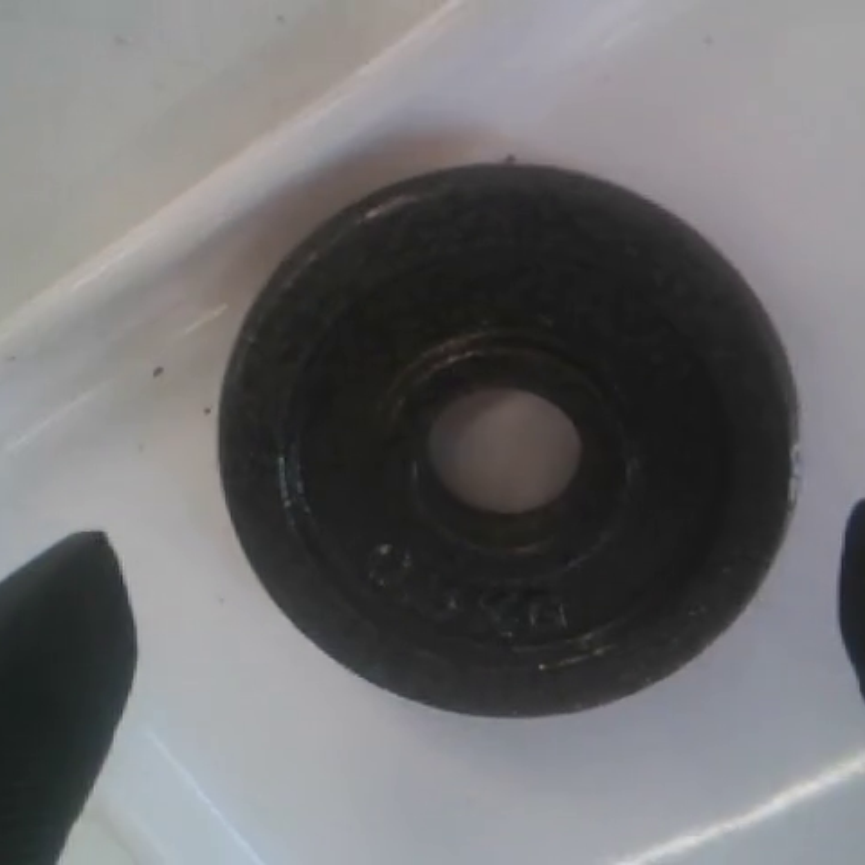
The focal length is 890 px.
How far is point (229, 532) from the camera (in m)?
0.160
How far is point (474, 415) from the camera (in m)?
0.147
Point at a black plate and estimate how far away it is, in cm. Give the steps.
Position in the image: (346, 453)
Endpoints: (220, 440), (795, 440)
Span in pixels = 795 - 220 = 575 px
Actual span ~ 9.0 cm
Depth = focal length * actual span / span in pixels = 890 * 9.0 / 575 = 13.9 cm
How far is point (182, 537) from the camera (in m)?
0.160
